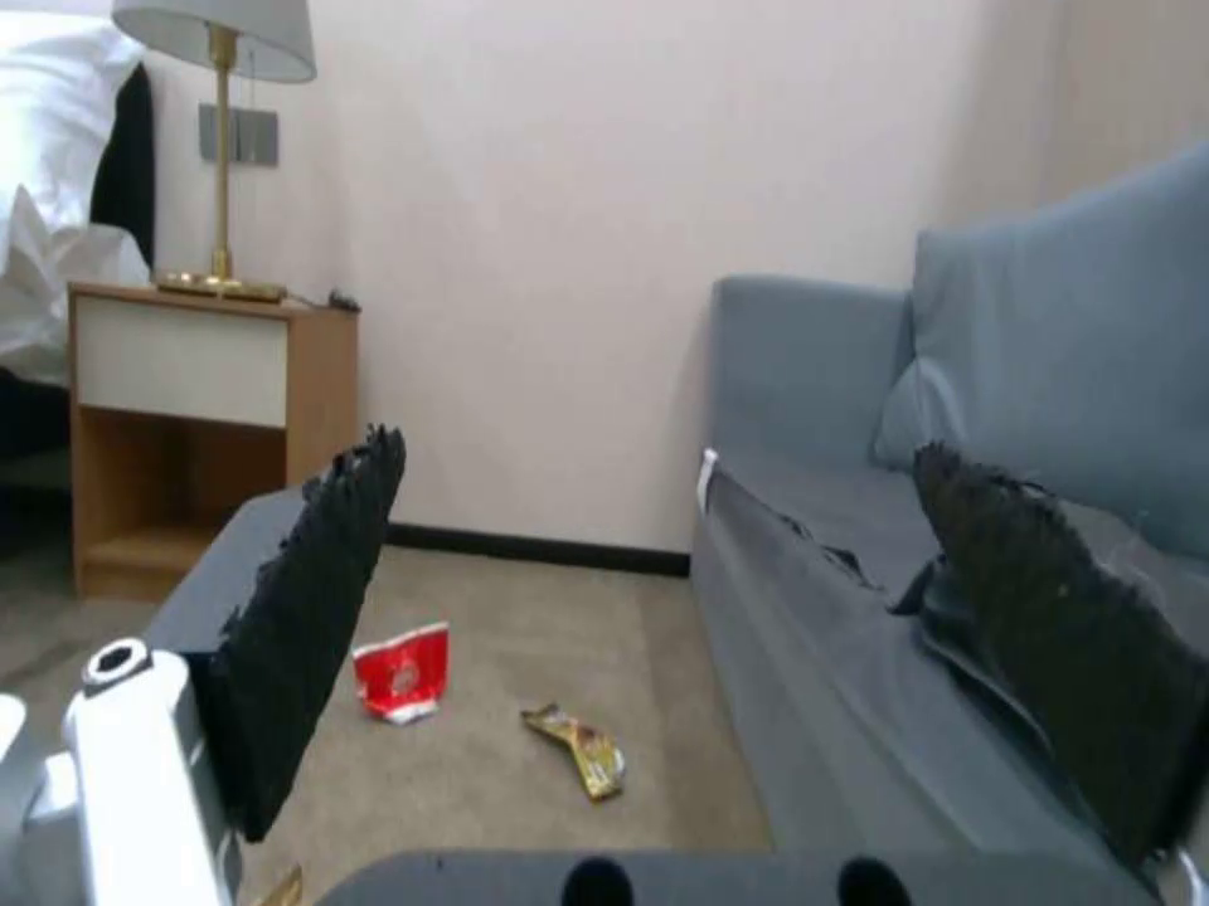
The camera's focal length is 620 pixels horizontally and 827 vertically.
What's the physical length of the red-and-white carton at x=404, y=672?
About 14.4 centimetres.
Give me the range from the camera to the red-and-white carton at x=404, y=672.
About 94.8 centimetres.
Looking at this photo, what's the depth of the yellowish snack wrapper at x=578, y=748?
It's about 88.3 centimetres away.
